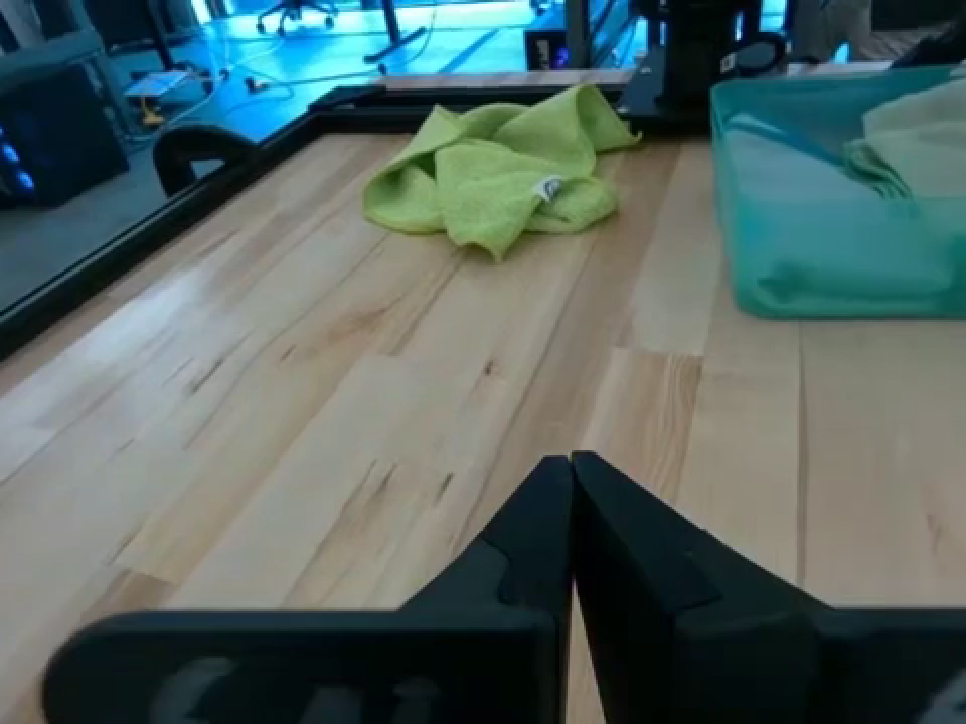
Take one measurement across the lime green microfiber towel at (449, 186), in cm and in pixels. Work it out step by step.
True size ≈ 17.7 cm
Endpoints: (363, 199), (594, 165)
Apparent size = sqrt((594 - 363)^2 + (199 - 165)^2) = 233 px
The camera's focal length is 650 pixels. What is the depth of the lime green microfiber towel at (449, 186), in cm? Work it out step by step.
Distance from the camera = focal length * true size / apparent size = 650 * 17.7 / 233 = 49.4 cm
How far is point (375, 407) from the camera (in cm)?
31.8
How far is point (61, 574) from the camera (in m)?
0.26
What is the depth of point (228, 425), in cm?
32.0
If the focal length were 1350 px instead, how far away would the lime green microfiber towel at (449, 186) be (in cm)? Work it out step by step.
Distance from the camera = focal length * true size / apparent size = 1350 * 17.7 / 233 = 102.6 cm
